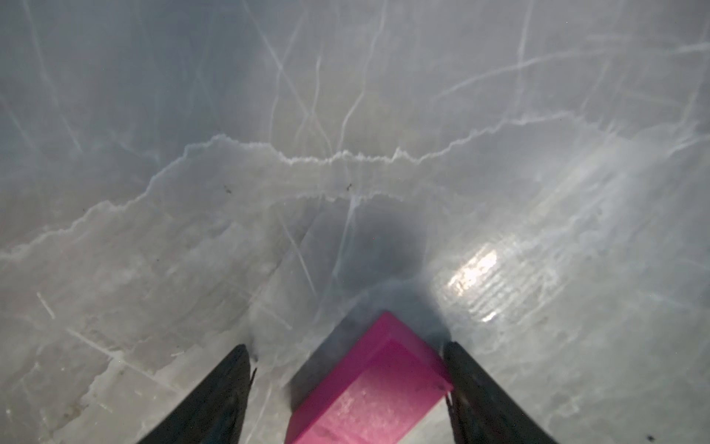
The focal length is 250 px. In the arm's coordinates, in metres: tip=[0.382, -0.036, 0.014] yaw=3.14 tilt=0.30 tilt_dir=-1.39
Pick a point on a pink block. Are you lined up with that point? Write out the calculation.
Pink block: pixel (369, 392)
Where the gripper would land: (349, 358)
Offset right in the picture ≈ 0.008 m
Offset up in the picture ≈ -0.006 m
Picture right, in the arm's axes = (cos(yaw), sin(yaw)) = (cos(3.14), sin(3.14)) = (-1.000, 0.002)
Picture up, in the arm's axes = (-sin(yaw), cos(yaw)) = (-0.002, -1.000)
Move = offset right × picture right + offset up × picture up = 0.008 × (-1.000, 0.002) + (-0.006) × (-0.002, -1.000) = (-0.008, 0.006) m
Goal = tip + move = (0.382, -0.036) + (-0.008, 0.006) = (0.374, -0.030) m
Length of the move = √((-0.008)² + 0.006²) = 0.010 m
Lined up (within 0.02 m)? 0.010 < 0.02, so yes
